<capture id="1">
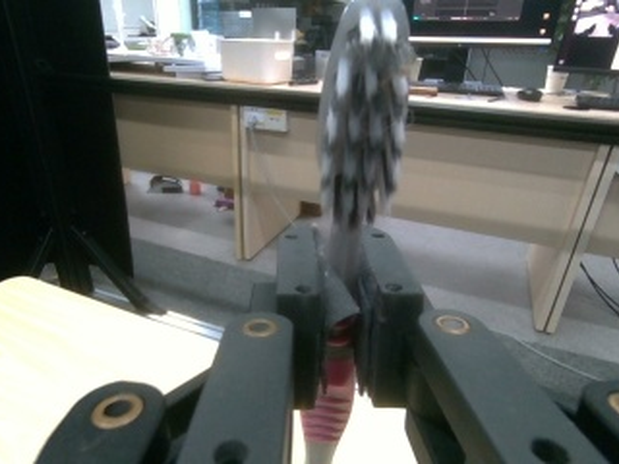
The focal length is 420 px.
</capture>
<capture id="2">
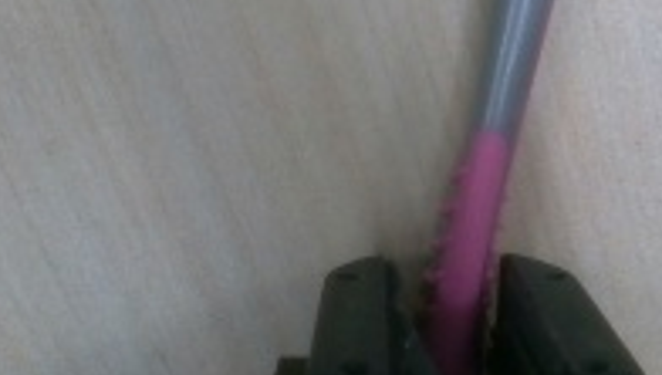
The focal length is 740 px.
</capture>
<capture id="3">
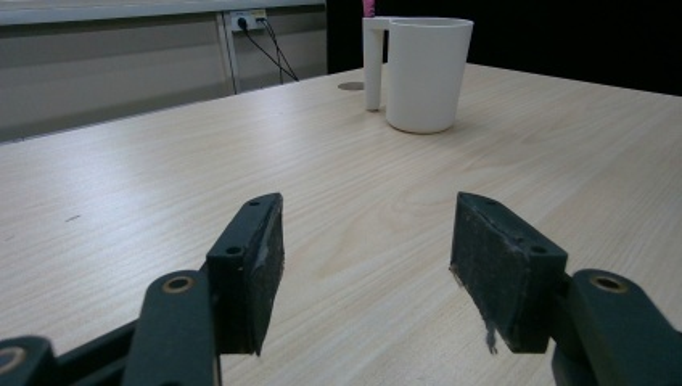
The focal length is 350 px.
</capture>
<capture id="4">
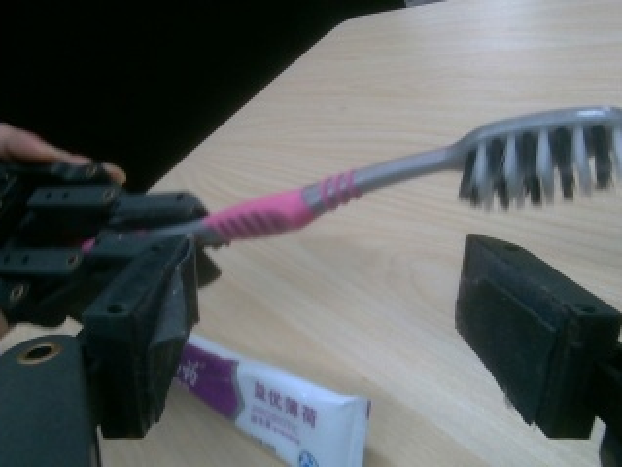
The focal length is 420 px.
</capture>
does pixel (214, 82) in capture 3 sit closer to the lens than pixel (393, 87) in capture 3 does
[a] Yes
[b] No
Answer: b
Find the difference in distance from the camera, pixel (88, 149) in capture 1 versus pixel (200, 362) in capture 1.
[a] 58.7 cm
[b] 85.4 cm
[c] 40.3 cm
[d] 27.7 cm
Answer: b
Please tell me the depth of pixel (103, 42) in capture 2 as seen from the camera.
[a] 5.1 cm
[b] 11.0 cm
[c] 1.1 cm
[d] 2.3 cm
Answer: b
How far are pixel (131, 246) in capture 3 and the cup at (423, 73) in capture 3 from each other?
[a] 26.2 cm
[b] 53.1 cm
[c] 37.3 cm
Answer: a
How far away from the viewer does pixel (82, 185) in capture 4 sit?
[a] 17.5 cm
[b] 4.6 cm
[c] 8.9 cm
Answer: a
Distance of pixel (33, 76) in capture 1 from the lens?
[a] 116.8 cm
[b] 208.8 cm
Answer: a
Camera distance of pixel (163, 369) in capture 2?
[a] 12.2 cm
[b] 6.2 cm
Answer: a
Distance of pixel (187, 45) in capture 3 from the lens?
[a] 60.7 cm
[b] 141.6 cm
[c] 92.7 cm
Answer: b
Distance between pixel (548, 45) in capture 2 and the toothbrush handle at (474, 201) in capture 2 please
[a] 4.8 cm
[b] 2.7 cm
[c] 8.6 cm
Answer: b
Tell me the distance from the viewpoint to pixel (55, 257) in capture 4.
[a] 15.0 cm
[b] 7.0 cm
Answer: a
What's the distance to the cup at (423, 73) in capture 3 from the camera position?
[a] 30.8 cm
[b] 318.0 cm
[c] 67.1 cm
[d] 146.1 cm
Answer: a
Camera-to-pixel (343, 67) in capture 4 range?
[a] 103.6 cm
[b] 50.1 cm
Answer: b
